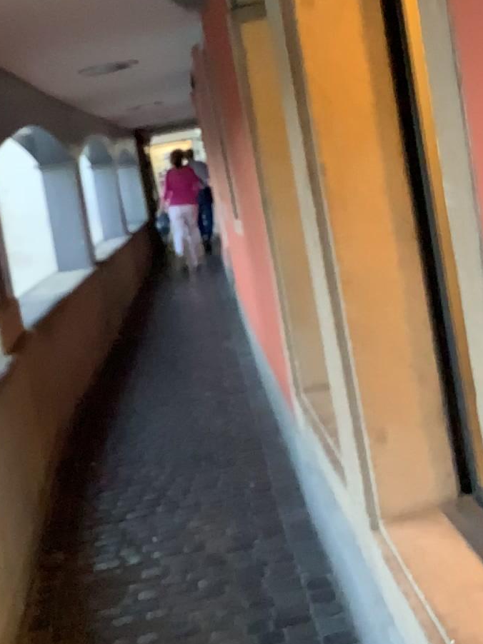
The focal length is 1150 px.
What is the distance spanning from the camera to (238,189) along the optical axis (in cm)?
431

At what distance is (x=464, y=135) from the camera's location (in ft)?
3.75

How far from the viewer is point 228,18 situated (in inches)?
159

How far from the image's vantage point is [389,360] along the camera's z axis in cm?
253

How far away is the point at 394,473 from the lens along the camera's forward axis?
2.55 metres

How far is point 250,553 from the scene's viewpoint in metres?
4.10

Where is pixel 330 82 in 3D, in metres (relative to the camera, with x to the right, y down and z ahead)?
(0.19, -0.51, 2.44)

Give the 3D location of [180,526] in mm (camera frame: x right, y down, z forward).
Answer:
(-240, 806, 4535)

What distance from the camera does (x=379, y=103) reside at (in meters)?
2.47

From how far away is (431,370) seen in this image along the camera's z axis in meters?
2.55

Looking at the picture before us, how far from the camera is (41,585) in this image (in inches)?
161
